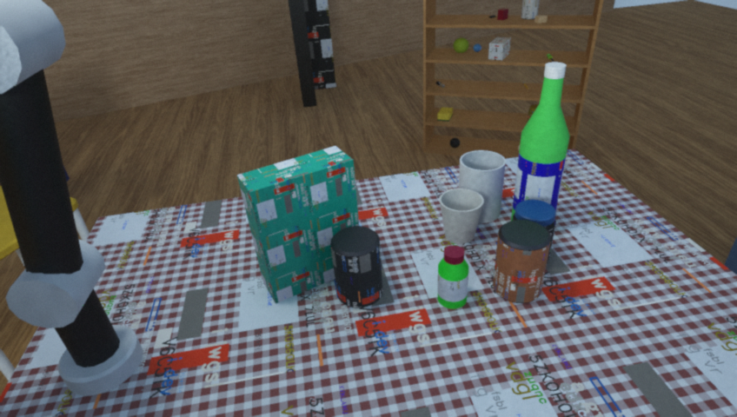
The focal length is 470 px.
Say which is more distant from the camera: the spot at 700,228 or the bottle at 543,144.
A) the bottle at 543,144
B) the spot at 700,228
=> B
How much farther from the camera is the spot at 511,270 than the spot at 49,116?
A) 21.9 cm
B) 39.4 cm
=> A
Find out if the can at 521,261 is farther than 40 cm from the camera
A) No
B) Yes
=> B
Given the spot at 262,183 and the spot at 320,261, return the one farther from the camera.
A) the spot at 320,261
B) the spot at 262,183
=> A
